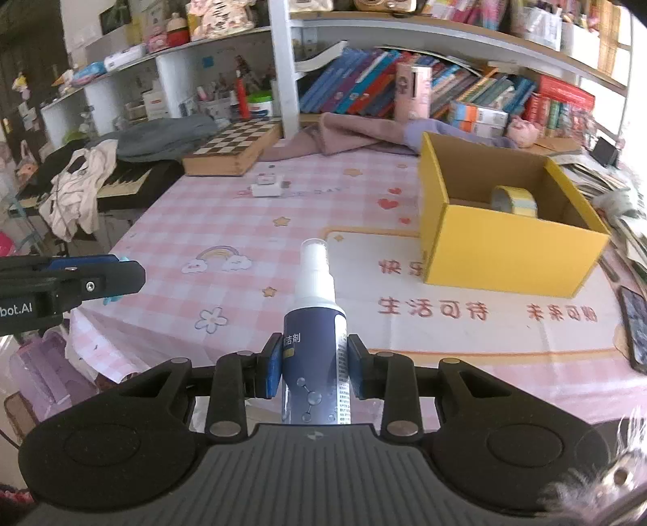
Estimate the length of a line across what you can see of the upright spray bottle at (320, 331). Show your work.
Real size ~ 2.9 cm
Edges: (283, 333), (347, 330)
Size in the image = sqrt((347 - 283)**2 + (333 - 330)**2) = 64 px
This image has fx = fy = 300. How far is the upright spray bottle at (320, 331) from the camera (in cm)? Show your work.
Depth = focal length * real size / size in the image = 300 * 2.9 / 64 = 13.6 cm
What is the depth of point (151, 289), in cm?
38.3
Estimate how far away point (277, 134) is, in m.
0.724
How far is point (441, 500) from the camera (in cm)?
3.6
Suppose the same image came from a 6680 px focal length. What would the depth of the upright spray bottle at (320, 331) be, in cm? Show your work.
Depth = focal length * real size / size in the image = 6680 * 2.9 / 64 = 302.7 cm
